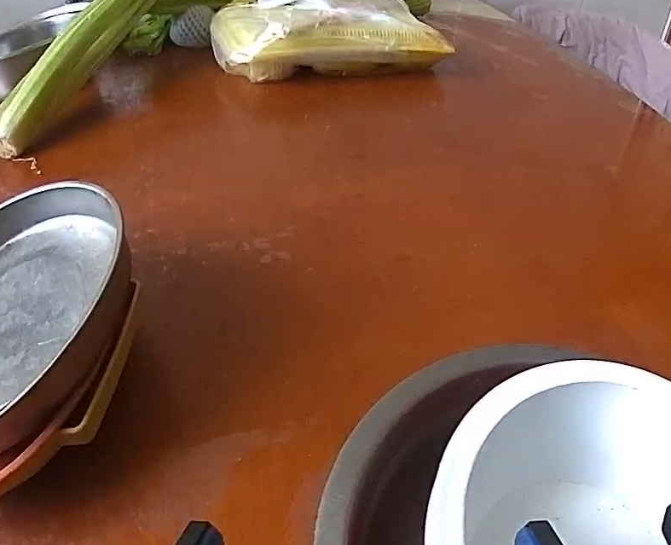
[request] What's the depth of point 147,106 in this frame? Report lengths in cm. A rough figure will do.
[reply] 42
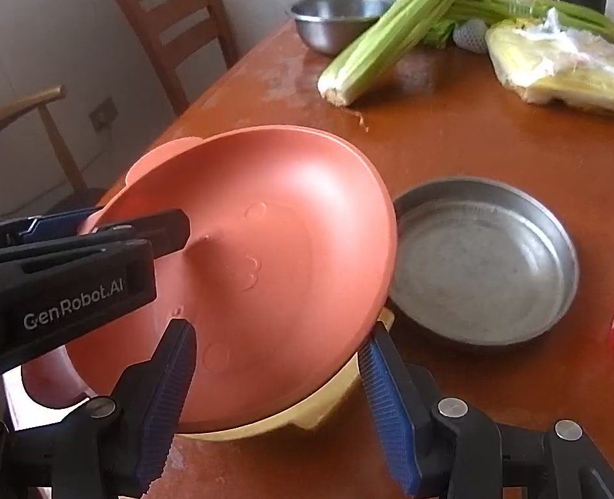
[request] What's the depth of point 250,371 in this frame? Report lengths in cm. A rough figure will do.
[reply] 14
